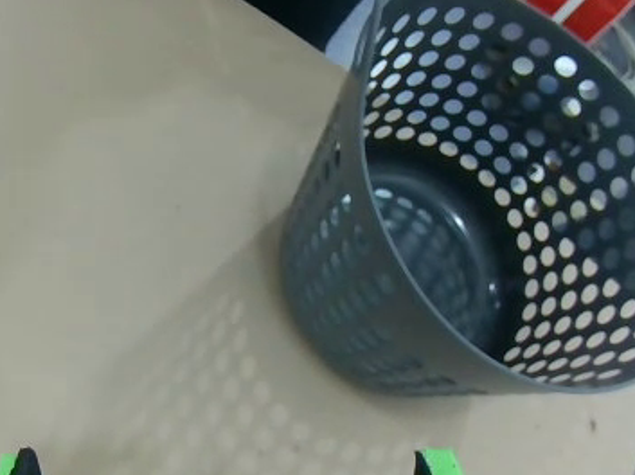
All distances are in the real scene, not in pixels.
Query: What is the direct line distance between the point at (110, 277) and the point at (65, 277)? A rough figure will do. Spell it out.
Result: Thirty-one millimetres
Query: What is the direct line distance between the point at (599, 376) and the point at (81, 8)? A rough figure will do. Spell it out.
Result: Four hundred sixty-eight millimetres
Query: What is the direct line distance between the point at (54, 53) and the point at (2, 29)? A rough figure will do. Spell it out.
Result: Fifty-one millimetres
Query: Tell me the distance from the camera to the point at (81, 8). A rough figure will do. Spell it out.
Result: Four hundred ninety-five millimetres
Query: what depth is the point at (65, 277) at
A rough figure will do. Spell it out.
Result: Four hundred fourteen millimetres
